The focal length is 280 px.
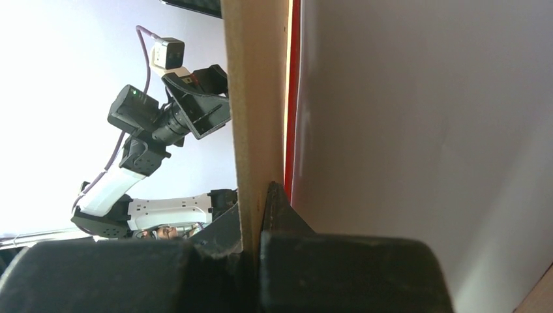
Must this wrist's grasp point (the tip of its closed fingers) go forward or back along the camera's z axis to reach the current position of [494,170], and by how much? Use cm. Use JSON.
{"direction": "back", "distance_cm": 3.1}

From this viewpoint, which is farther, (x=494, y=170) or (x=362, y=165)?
(x=362, y=165)

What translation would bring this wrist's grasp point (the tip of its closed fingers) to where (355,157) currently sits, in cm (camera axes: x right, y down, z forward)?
(7.2, -1.6, 7.6)

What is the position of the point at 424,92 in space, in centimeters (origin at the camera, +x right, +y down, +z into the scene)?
(8.5, -3.5, 15.5)

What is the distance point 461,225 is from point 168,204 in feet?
2.155

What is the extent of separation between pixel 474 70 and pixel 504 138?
3.3 cm

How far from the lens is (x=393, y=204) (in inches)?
7.50

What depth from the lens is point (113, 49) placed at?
2.584ft

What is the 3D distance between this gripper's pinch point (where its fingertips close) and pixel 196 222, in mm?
600

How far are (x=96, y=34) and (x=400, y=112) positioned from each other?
871 millimetres

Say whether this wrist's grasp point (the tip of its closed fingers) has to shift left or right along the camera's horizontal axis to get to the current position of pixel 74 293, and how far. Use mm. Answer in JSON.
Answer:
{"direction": "left", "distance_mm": 16}

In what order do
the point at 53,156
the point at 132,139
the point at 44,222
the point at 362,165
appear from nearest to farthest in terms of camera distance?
the point at 362,165, the point at 132,139, the point at 53,156, the point at 44,222

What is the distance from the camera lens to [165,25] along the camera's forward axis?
785 millimetres

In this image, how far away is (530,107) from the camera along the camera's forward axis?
10.3 cm

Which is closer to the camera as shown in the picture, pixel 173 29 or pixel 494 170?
pixel 494 170

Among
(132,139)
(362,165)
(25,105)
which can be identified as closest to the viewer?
(362,165)

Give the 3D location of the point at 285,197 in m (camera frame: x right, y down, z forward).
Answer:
(0.005, 0.018, 0.116)

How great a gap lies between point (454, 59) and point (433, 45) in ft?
0.055

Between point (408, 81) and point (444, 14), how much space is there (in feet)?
0.131

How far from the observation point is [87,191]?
0.583m

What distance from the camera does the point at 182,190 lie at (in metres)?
1.053

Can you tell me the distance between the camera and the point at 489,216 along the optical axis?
123 millimetres

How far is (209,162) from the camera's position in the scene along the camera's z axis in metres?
1.023

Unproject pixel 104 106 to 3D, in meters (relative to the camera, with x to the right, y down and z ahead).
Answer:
(-0.517, -0.148, 0.850)

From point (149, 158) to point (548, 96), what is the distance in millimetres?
520

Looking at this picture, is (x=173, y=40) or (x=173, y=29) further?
(x=173, y=29)

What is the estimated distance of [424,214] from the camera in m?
0.163
